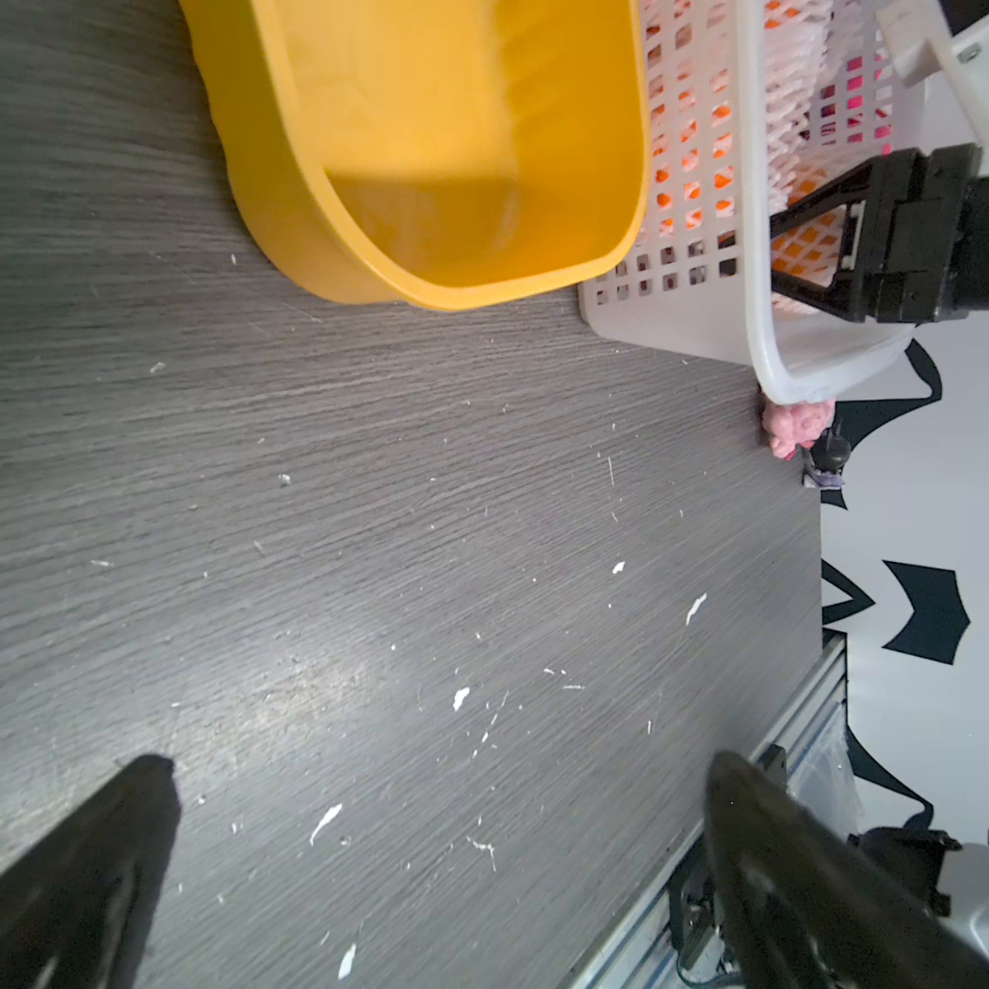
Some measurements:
Query: how far left or right do the fingers have to go to be in line with the white basket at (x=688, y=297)
A) left by 0.112 metres B) right by 0.112 metres
Result: B
Query: What is the Euclidean distance from the gripper fingertips to the yellow tub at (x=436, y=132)?
A) 0.225 metres B) 0.128 metres
Result: A
Query: So how far away from us is the white basket in this picture?
A) 0.459 metres B) 0.234 metres C) 0.899 metres D) 0.120 metres
Result: B
